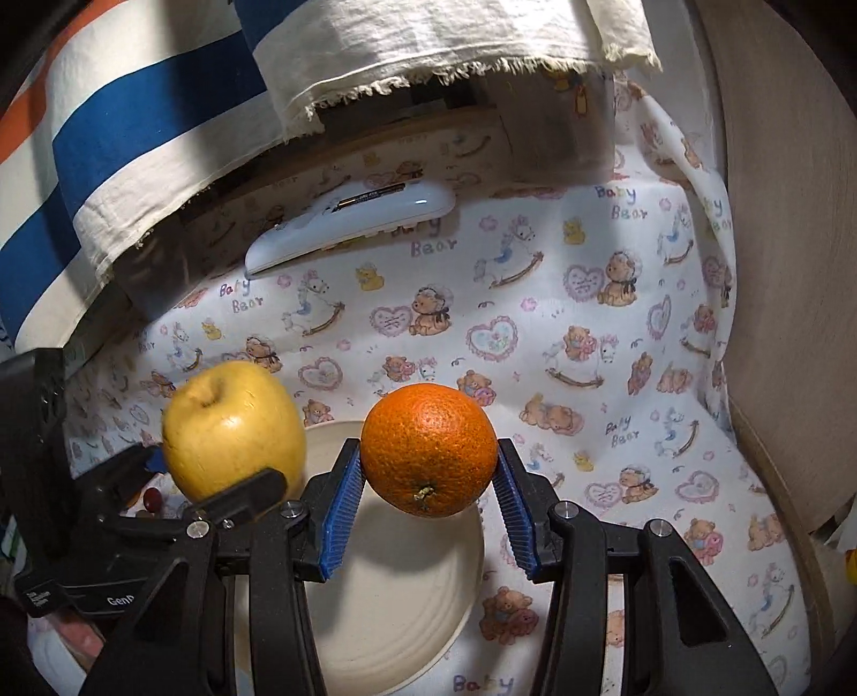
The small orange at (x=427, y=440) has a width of 46 mm.
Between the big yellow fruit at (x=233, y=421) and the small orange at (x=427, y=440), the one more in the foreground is the small orange.
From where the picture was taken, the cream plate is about 139 mm away.
